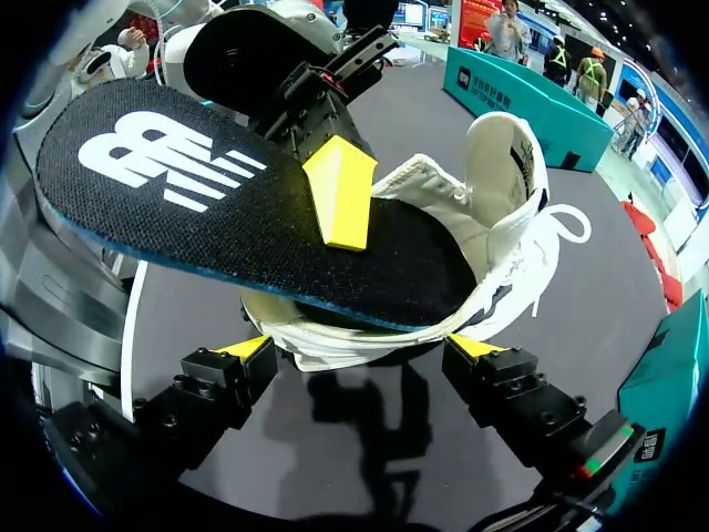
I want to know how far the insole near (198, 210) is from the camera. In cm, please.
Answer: 4.7 cm
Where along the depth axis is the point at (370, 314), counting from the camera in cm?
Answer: 7.9 cm
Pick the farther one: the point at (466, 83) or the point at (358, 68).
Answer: the point at (466, 83)
